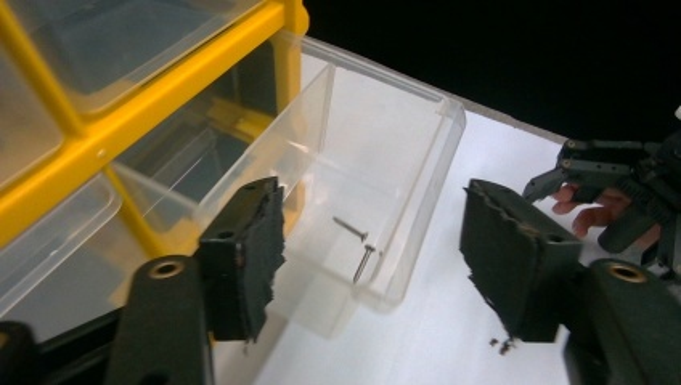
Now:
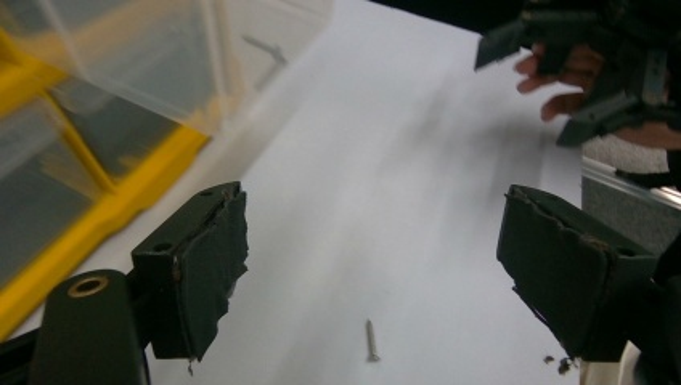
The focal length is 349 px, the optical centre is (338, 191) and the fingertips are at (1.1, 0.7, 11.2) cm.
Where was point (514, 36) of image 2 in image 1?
[556, 183]
